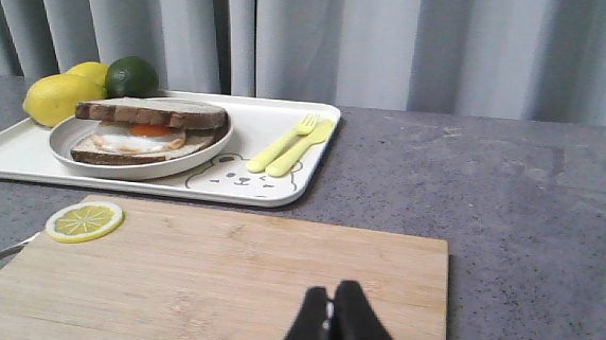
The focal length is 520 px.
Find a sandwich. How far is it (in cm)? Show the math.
Pixel: (137, 131)
Endpoints: (92, 131), (227, 131)
Span in pixels = 227 − 92 = 135 px
Physical span ≈ 14.5 cm
Distance = focal length × physical span / span in pixels = 520 × 14.5 / 135 = 55.9 cm
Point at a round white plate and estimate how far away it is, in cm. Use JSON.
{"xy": [64, 137], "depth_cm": 59.8}
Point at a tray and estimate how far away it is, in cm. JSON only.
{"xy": [21, 155], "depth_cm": 58.2}
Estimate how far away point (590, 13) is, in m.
0.664
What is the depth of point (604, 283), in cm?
40.8
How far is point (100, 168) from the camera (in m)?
0.517
